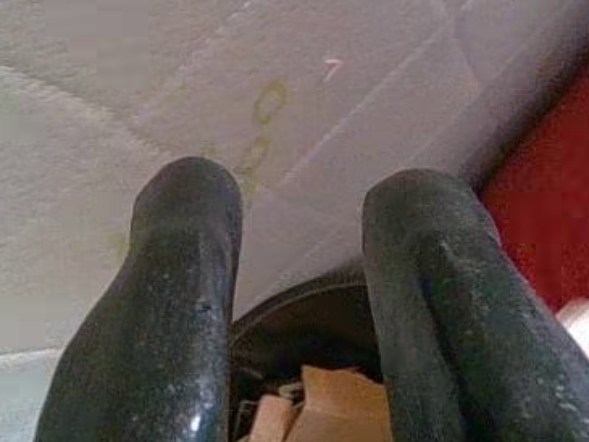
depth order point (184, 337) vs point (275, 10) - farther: point (275, 10)
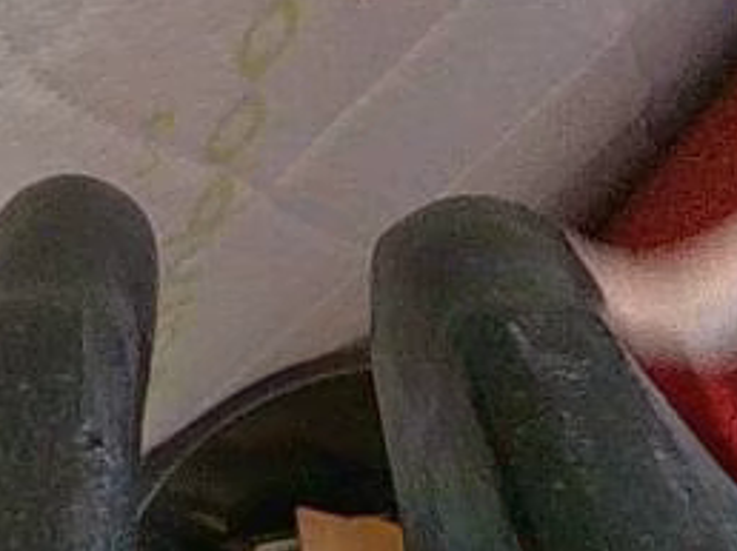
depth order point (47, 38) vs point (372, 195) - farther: point (372, 195)
